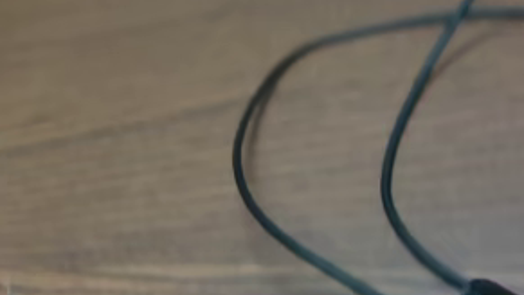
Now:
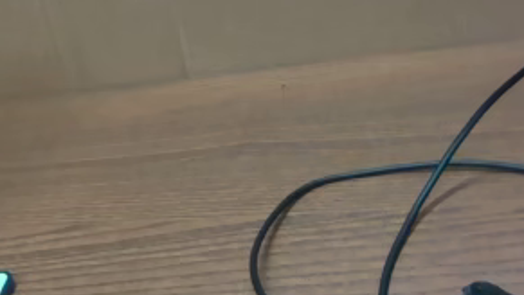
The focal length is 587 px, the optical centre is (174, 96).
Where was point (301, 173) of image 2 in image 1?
[290, 36]
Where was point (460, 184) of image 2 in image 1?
[475, 38]
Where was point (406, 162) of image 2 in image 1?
[412, 15]
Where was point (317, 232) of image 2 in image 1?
[310, 108]
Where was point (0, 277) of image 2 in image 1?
out of view
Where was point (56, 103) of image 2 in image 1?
out of view
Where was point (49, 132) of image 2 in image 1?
[10, 6]
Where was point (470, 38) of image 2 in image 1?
out of view
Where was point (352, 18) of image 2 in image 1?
out of view
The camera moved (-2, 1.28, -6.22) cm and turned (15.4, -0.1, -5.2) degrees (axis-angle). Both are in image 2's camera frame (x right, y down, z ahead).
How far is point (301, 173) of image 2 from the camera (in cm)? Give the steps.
Match in image 1: (290, 36)
Lens distortion: small
With the camera's turn undone = (290, 36) rotated by (-15.4, 0.1, 5.2) degrees = (290, 206)
Disparity in y = 206 − 173 = 33 px
Pixels from centre = 206 − 96 = 110 px
Depth = (focal length × move down − pixels from centre × move ahead) / disparity = (587 × 1.28 − 110 × (-6.22)) / 33 = (751.36 − (-684.2)) / 33 = 1435.56 / 33 = 43.5 cm
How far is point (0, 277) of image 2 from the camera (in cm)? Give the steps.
Match in image 1: out of view, so can't triangulate
Estimated depth ≈ 39.9 cm
